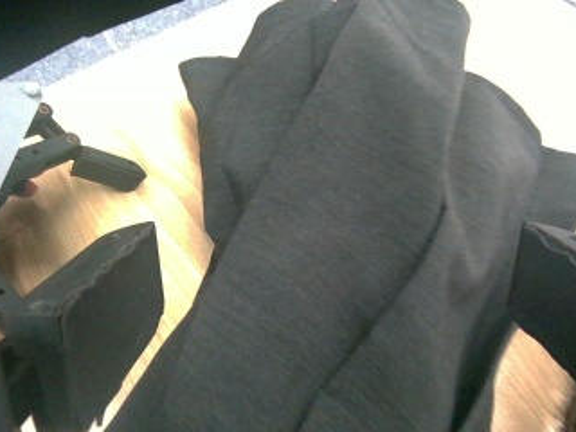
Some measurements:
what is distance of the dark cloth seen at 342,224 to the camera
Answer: about 15.8 centimeters
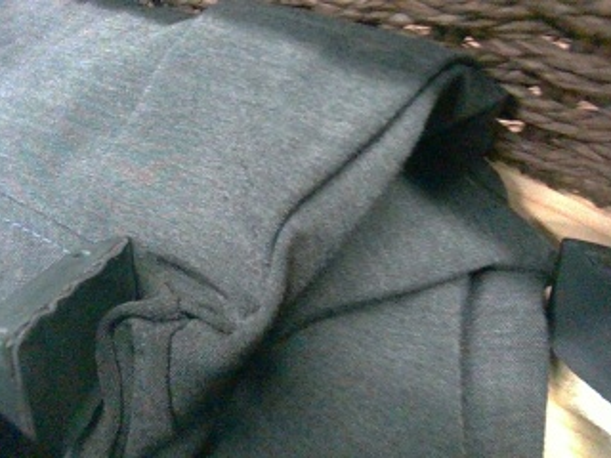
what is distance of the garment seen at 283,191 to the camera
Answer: about 9.0 centimeters
